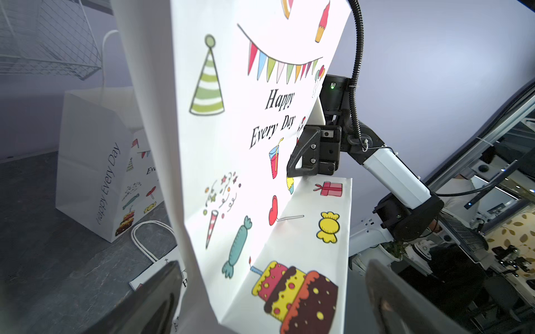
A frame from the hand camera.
- Tell me the sideways distance I'd have to cover to line up with the bag located at (108, 191).
- 31.7 cm to the left
- What distance along the pointing axis separates the jaws from the bag located at (108, 191)?
- 24.5 cm
